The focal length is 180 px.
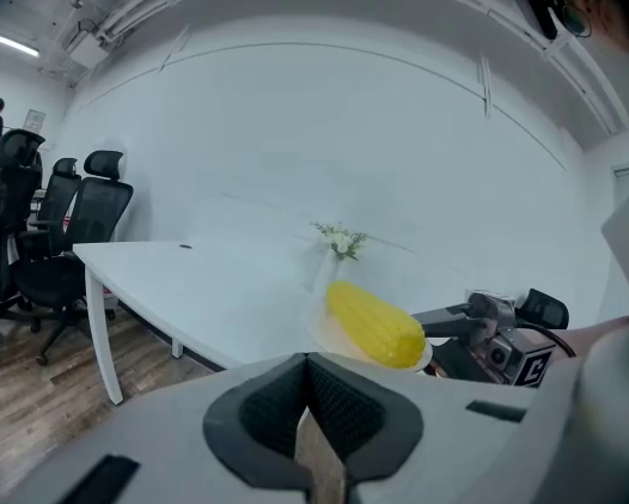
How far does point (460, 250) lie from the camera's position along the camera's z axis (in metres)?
0.79

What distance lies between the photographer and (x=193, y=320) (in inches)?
12.15

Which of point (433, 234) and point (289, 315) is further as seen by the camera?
point (433, 234)

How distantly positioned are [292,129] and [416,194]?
0.70 metres

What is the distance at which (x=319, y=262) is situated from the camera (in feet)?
2.82

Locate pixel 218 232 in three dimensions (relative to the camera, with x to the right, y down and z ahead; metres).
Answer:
(-0.519, -0.110, 0.902)

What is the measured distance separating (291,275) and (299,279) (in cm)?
4.5

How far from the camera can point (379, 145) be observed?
31.84 inches

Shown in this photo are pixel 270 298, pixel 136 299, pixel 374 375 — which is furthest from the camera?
pixel 270 298

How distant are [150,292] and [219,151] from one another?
2.910 feet

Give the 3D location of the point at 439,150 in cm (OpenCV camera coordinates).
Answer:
(64.4, -53.1, 78.0)

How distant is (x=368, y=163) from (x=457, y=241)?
1.918 feet

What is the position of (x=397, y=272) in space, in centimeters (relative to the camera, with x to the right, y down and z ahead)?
(40.0, 9.3, 82.7)

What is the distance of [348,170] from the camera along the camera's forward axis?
82.9 cm

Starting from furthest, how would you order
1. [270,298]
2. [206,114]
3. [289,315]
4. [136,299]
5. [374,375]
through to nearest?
[206,114] > [270,298] > [289,315] > [136,299] > [374,375]

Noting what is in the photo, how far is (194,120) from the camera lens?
897mm

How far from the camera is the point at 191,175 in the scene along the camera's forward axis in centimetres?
90.8

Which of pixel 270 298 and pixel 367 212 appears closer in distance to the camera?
pixel 270 298

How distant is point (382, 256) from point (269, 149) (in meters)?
0.78

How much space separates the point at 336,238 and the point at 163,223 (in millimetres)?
1088

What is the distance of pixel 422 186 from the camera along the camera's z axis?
2.620 ft

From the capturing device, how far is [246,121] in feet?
2.84

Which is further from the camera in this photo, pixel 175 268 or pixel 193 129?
pixel 193 129
